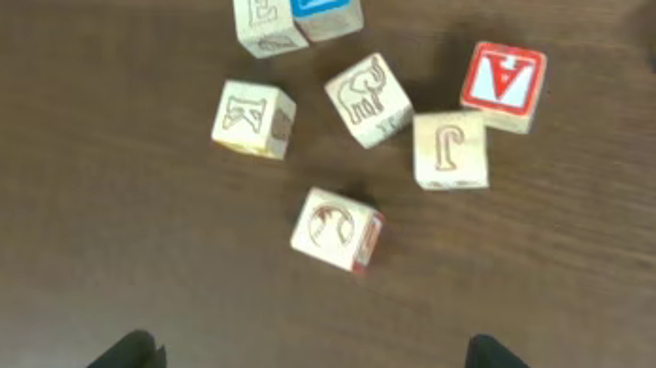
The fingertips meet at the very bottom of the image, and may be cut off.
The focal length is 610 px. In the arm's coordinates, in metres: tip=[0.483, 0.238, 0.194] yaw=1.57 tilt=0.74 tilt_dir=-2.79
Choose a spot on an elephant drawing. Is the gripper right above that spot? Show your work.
Elephant drawing: at (360, 91)
Going straight down, the gripper lands at: (438, 324)
Gap right in the image ≈ -0.028 m
Gap up in the image ≈ 0.104 m
Image right, in the arm's axes = (cos(yaw), sin(yaw)) = (cos(1.57), sin(1.57)) = (0.001, 1.000)
Image up, in the arm's axes = (-sin(yaw), cos(yaw)) = (-1.000, 0.001)
Move = gap right × image right + gap up × image up = -0.028 × (0.001, 1.000) + 0.104 × (-1.000, 0.001) = (-0.104, -0.028) m
Goal = tip + move = (0.483, 0.238) + (-0.104, -0.028) = (0.379, 0.210) m
Length of the move = √((-0.104)² + (-0.028)²) = 0.108 m
Lined up (within 0.02 m)? 0.108 ≥ 0.02, so no
